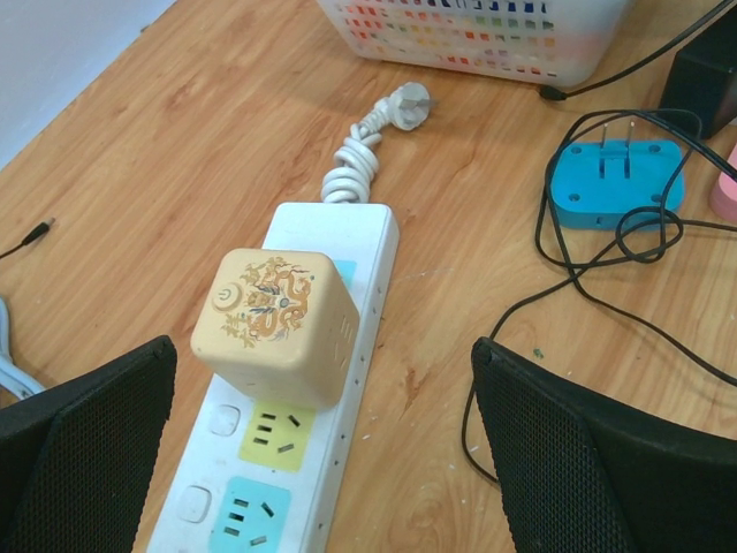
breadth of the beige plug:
7.3 centimetres
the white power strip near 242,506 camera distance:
23.2 centimetres
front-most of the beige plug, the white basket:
The beige plug
